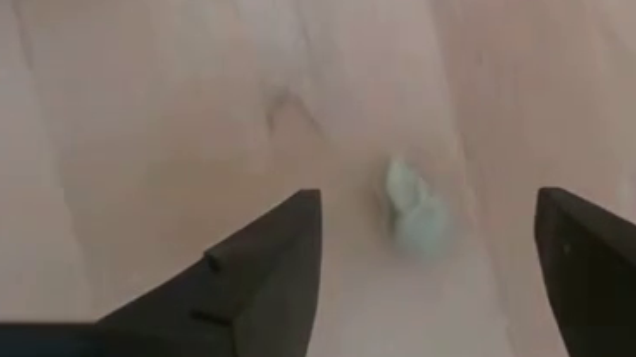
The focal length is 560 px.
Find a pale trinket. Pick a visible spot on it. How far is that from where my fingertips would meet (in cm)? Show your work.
Where the fingertips would meet: pixel (425, 207), depth ~ 10.9 cm
Pale trinket: pixel (416, 204), depth ~ 14.6 cm
Ahead = object depth - fingertip depth = 14.6 - 10.9 = 3.7 cm
Right of the fingertips ~ 0.1 cm
Down from the fingertips ~ 0.5 cm
Distance = sqrt(ahead**2 + right**2 + down**2) = sqrt(3.7**2 + 0.1**2 + 0.5**2) = 3.7 cm
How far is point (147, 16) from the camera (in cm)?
13.2
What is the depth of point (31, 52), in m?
0.13
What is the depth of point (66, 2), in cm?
12.8
